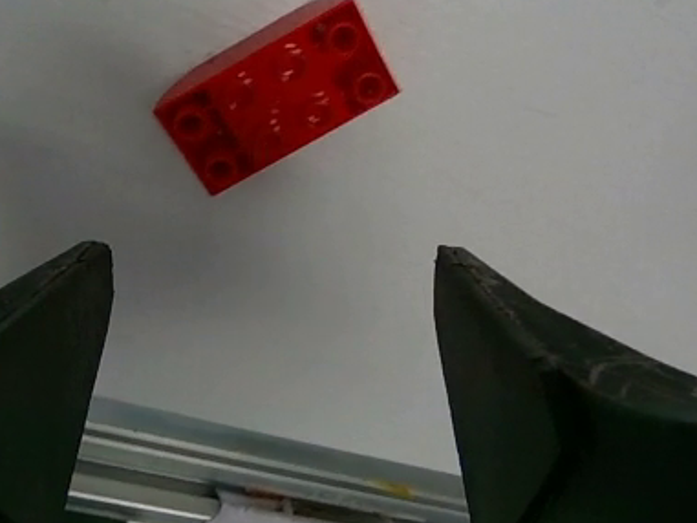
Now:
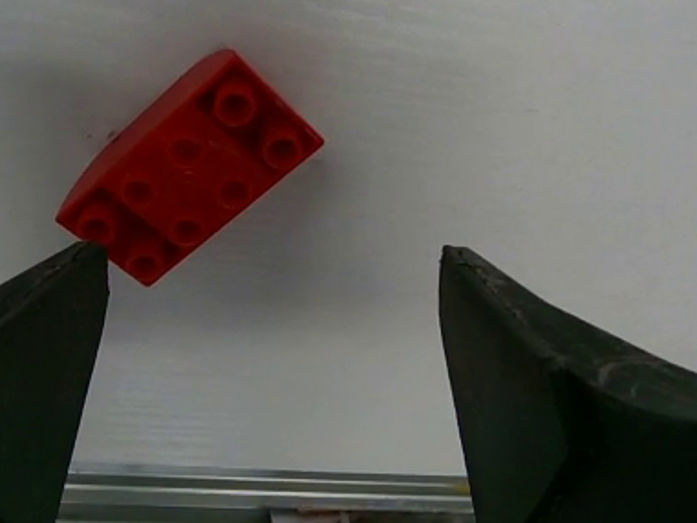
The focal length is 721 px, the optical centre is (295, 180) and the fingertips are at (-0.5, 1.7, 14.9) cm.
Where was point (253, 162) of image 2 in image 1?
[344, 92]
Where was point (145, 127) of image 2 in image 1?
[255, 45]
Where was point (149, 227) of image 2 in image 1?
[233, 137]
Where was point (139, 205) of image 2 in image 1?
[232, 114]
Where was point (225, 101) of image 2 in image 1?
[337, 31]
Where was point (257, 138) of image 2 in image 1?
[352, 71]
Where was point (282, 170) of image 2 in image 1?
[364, 106]
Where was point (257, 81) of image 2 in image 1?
[362, 24]
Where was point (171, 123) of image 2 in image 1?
[284, 42]
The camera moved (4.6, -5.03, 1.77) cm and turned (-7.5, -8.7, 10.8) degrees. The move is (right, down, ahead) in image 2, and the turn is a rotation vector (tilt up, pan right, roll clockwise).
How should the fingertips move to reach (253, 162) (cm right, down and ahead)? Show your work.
Match in image 1: (344, 92)
Lens distortion: small
Corrected for the turn = (344, 92) rotated by (7.5, 8.7, -10.8) degrees = (431, -27)
Disparity in y = -27 - 162 = -189 px
Pixels from centre = -27 - 180 = -207 px
Depth = (focal length · move down - pixels from centre · move ahead) / disparity = (721 · (-5.03) - (-207) · 1.77) / (-189) = (-3626.63 - (-366.39)) / (-189) = -3260.24 / (-189) = 17.2 cm
Right of the camera = (x - centre x) · depth / focal length = (253 - 295) · 17.2 / 721 = -1.0 cm
Down from the camera = (y - centre y) · depth / focal length = (162 - 180) · 17.2 / 721 = -0.4 cm
Offset = (right, down, depth) - fingertips = (-1.0, -0.4, 17.2) - (-0.5, 1.7, 14.9) = (-0.5, -2.1, 2.3) cm
Between the fingers? no
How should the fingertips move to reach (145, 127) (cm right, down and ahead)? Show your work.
Match in image 1: (255, 45)
Lens distortion: small
Corrected for the turn = (255, 45) rotated by (7.5, 8.7, -10.8) degrees = (330, -56)
Disparity in x = 330 - 145 = 185 px
Pixels from centre = 330 - 295 = 35 px
Depth = (focal length · move right - pixels from centre · move ahead) / disparity = (721 · 4.6 - 35 · 1.77) / 185 = (3316.6 - 61.95) / 185 = 3254.65 / 185 = 17.6 cm
Right of the camera = (x - centre x) · depth / focal length = (145 - 295) · 17.6 / 721 = -3.7 cm
Down from the camera = (y - centre y) · depth / focal length = (127 - 180) · 17.6 / 721 = -1.3 cm
Offset = (right, down, depth) - fingertips = (-3.7, -1.3, 17.6) - (-0.5, 1.7, 14.9) = (-3.2, -3.0, 2.7) cm
Between the fingers? no
